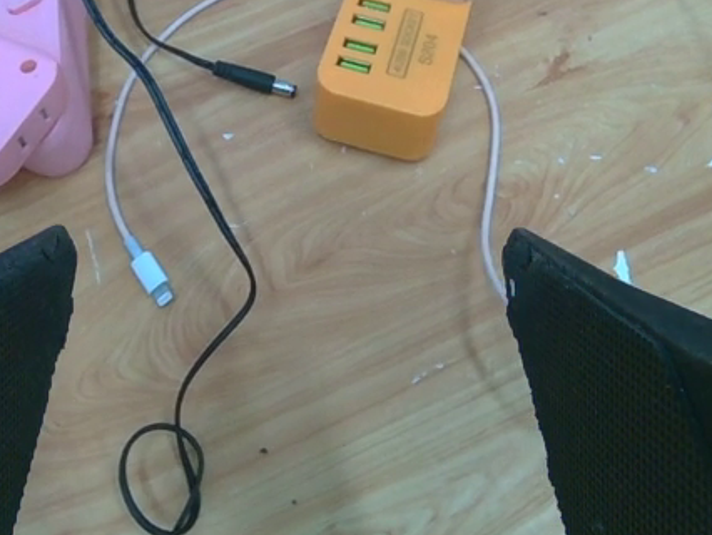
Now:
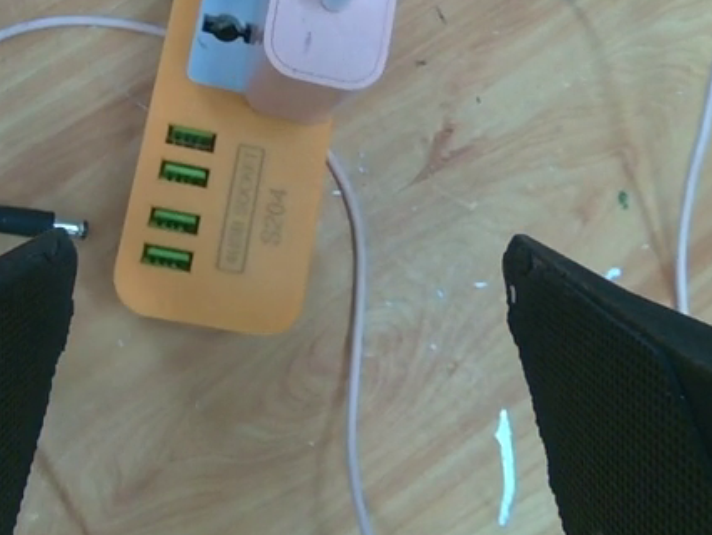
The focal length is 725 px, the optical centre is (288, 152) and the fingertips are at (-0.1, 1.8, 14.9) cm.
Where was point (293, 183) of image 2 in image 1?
[442, 32]
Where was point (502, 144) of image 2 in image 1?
[610, 67]
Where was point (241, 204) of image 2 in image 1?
[406, 40]
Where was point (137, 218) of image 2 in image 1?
[335, 43]
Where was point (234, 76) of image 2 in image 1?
out of view
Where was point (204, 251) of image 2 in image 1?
[379, 63]
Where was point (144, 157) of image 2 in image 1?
[342, 12]
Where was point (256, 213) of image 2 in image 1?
[416, 46]
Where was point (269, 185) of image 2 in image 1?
[426, 32]
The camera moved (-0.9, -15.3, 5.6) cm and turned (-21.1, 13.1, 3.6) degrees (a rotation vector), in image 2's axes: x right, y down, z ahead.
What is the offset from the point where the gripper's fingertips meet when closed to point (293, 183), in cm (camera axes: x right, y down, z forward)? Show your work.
Same point in image 1: (442, 32)
Lens distortion: small
Without the rotation = (442, 32) rotated by (21.1, -13.1, -3.6) degrees = (264, -275)
Parallax in y = -275 − 183 = -458 px
Pixels from centre = -275 − 152 = -427 px
Depth = (focal length × move down − pixels from centre × move ahead) ÷ parallax = (725 × (-15.3) − (-427) × 5.6) ÷ (-458) = (-11092.5 − (-2391.2)) ÷ (-458) = -8701.3 ÷ (-458) = 19.0 cm
Right of the camera = (x − centre x) × depth ÷ focal length = (293 − 288) × 19.0 ÷ 725 = 0.1 cm
Down from the camera = (y − centre y) × depth ÷ focal length = (183 − 152) × 19.0 ÷ 725 = 0.8 cm
From the fingertips = (right, down, depth) − fingertips = (0.1, 0.8, 19.0) − (-0.1, 1.8, 14.9) = (0.2, -1.0, 4.1) cm
Would the fingertips close on that exact spot? no
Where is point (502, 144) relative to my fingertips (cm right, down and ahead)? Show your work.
Same point in image 1: (610, 67)
Lens distortion: small
Without the rotation = (610, 67) rotated by (21.1, -13.1, -3.6) degrees = (437, -229)
Parallax in y = -229 − 144 = -373 px
Pixels from centre = -229 − 152 = -381 px
Depth = (focal length × move down − pixels from centre × move ahead) ÷ parallax = (725 × (-15.3) − (-381) × 5.6) ÷ (-373) = (-11092.5 − (-2133.6)) ÷ (-373) = -8958.9 ÷ (-373) = 24.0 cm
Right of the camera = (x − centre x) × depth ÷ focal length = (502 − 288) × 24.0 ÷ 725 = 7.1 cm
Down from the camera = (y − centre y) × depth ÷ focal length = (144 − 152) × 24.0 ÷ 725 = -0.3 cm
From the fingertips = (right, down, depth) − fingertips = (7.1, -0.3, 24.0) − (-0.1, 1.8, 14.9) = (7.2, -2.1, 9.1) cm
Would the fingertips close on that exact spot? no
